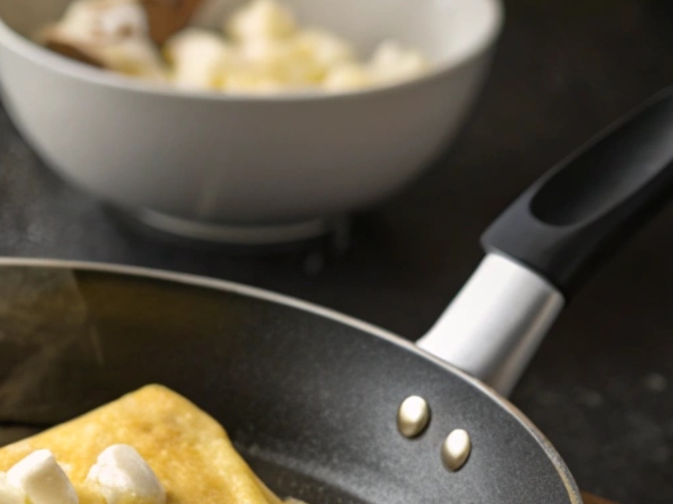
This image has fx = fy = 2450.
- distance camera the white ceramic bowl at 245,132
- 70.2cm
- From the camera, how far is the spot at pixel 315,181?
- 71.5cm
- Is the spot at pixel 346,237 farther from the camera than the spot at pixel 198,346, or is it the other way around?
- the spot at pixel 346,237
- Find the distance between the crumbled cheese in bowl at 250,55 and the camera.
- 74.7cm
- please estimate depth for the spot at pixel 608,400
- 69.1cm
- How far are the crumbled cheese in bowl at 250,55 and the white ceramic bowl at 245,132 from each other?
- 5.4cm
